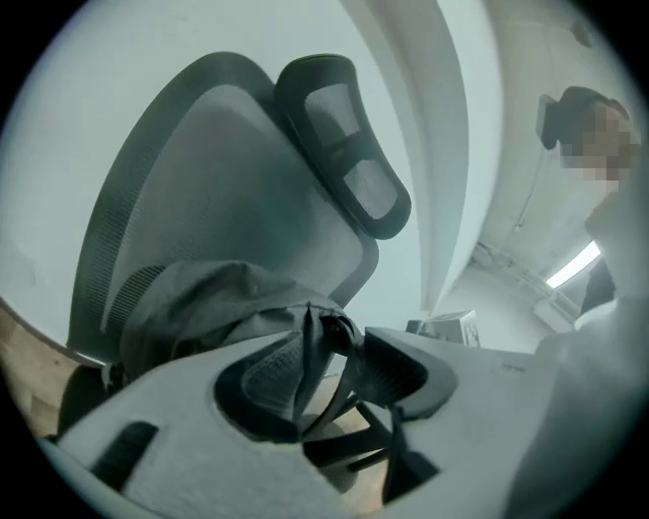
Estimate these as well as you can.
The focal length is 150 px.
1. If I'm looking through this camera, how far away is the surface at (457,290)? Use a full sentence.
Seen from the camera, the surface at (457,290) lies at a depth of 272.0cm.
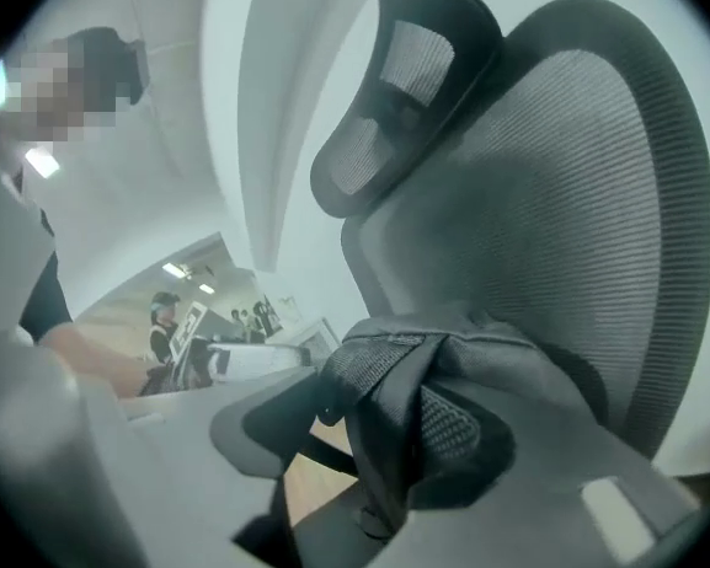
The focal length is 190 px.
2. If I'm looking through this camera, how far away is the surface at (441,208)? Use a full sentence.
Seen from the camera, the surface at (441,208) lies at a depth of 21.2cm.
